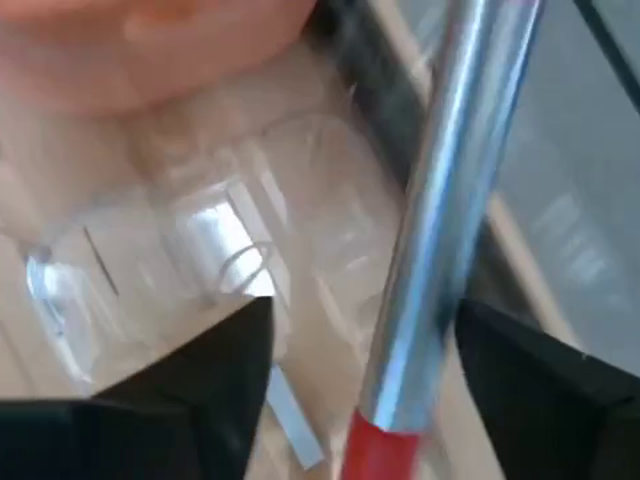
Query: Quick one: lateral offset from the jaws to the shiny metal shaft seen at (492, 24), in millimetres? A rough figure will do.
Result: 23 millimeters to the right
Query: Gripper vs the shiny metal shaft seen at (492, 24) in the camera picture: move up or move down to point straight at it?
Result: Up
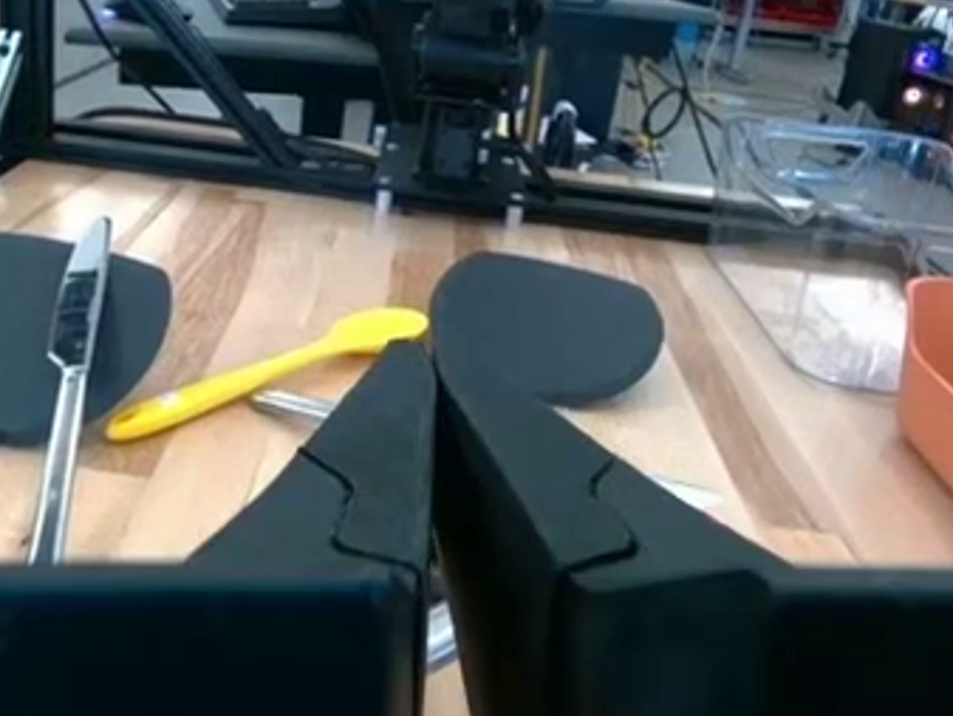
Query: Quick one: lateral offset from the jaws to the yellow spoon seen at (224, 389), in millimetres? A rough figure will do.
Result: 68 millimeters to the left
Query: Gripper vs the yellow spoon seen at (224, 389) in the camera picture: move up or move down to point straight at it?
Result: Down
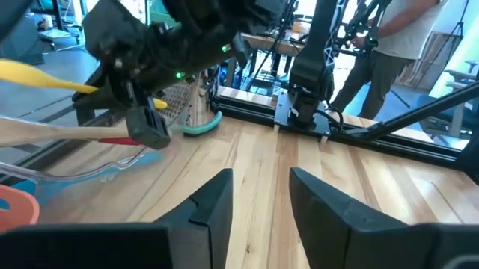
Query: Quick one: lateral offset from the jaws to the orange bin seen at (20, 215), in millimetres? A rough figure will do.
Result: 186 millimeters to the left
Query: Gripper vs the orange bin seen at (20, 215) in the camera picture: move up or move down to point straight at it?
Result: Down
